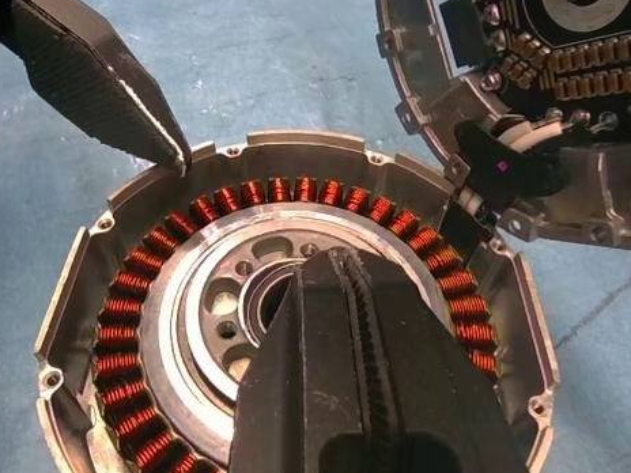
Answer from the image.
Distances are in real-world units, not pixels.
pixel (559,84) to pixel (165,144) dist: 79 mm
pixel (48,16) vs pixel (600,321) farther: pixel (600,321)
pixel (431,91) z distance from camera: 119 mm
